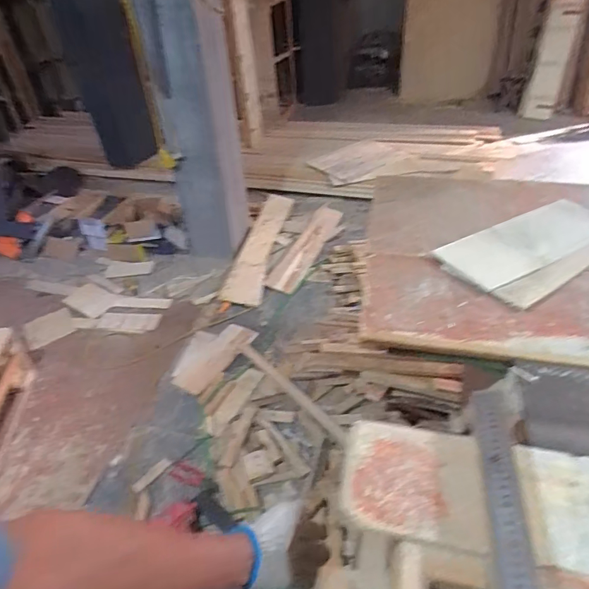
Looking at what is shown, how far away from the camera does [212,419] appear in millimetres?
1583

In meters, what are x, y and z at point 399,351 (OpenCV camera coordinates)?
(0.175, 0.094, 0.746)

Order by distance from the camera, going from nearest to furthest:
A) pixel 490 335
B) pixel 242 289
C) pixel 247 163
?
pixel 490 335, pixel 242 289, pixel 247 163

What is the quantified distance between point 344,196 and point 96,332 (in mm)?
1517

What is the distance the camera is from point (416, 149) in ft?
8.556

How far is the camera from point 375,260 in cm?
94.4

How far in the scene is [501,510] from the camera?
0.493 metres

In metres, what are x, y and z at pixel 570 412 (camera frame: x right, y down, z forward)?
(0.383, 0.164, 0.630)

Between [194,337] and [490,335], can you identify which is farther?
[194,337]

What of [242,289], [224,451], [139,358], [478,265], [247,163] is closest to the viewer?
[478,265]

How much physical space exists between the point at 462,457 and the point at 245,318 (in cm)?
148.5

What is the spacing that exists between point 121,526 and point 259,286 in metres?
1.641

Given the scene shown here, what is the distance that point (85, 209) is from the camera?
2.560 metres

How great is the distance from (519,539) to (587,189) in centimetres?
86.9

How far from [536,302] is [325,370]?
3.252ft

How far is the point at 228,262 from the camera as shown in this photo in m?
2.283

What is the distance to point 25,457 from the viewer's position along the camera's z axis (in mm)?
1504

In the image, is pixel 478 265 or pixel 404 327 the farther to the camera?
pixel 478 265

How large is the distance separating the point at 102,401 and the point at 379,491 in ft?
4.547

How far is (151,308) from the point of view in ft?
6.664

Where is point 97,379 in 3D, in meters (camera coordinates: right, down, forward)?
(-0.783, 0.336, 1.731)

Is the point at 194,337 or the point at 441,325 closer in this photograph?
the point at 441,325

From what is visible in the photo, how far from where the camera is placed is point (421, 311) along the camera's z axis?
77.6 cm
